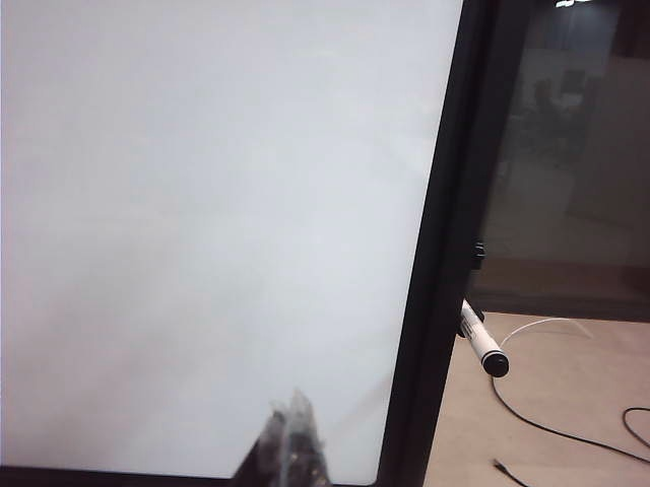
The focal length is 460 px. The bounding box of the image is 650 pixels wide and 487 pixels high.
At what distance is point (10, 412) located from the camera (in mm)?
364

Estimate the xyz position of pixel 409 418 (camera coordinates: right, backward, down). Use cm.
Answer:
(6.2, -36.3, 13.8)

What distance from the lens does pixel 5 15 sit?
26.7 cm

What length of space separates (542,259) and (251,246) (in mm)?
1947

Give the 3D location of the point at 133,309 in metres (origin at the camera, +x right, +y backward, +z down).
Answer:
(-0.141, -0.332, 0.049)

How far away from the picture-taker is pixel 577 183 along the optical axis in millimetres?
1873

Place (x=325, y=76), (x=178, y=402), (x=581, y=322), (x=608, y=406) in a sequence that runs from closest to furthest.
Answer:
(x=325, y=76), (x=178, y=402), (x=608, y=406), (x=581, y=322)

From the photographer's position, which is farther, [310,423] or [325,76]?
[310,423]

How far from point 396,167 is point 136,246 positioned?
0.601 ft

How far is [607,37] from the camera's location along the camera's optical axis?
5.456 ft

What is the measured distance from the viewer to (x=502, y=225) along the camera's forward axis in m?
1.94

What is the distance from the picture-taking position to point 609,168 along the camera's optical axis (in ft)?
6.07

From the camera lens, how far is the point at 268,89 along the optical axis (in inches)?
11.10

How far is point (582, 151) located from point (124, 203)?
75.42 inches

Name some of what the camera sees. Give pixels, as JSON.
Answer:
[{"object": "cable", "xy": [568, 435]}]

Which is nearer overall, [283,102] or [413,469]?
[283,102]

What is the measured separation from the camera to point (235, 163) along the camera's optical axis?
11.70 inches

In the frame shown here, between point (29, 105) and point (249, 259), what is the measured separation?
164 mm
